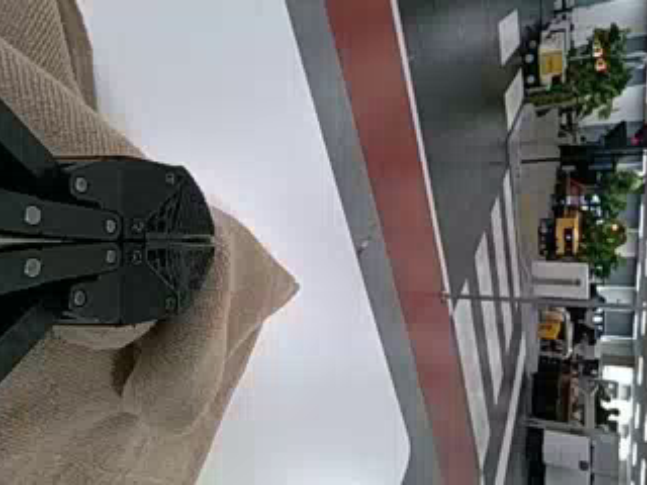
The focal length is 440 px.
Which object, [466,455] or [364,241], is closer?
[364,241]

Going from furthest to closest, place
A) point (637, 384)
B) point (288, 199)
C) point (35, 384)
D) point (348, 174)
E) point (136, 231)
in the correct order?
1. point (637, 384)
2. point (348, 174)
3. point (288, 199)
4. point (35, 384)
5. point (136, 231)

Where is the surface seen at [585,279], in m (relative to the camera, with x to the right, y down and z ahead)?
(4.263, 0.613, 6.771)

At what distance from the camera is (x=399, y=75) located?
2768 mm

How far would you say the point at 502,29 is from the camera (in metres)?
5.872

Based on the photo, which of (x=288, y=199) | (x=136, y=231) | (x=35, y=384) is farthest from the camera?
(x=288, y=199)

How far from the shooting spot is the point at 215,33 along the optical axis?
15.03 inches

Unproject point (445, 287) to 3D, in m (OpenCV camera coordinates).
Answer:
(1.026, 0.382, 3.596)

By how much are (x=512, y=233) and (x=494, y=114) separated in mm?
1843

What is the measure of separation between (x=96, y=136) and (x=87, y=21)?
0.146 meters

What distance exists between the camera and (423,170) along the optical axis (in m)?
3.159

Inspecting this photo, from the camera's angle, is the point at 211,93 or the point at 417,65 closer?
the point at 211,93

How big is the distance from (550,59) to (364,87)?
6.692m

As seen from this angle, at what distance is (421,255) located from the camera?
3099 mm

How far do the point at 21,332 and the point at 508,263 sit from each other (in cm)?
654.0

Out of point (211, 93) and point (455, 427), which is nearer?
point (211, 93)

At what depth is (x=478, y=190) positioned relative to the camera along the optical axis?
15.136 ft

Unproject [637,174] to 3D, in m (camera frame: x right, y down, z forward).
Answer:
(8.827, -1.903, 11.509)

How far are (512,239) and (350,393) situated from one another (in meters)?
6.336

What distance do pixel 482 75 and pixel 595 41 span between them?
5.437 meters

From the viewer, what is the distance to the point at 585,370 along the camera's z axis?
30.089 ft

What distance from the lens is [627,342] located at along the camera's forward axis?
384.32 inches

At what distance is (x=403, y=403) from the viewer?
2.825m
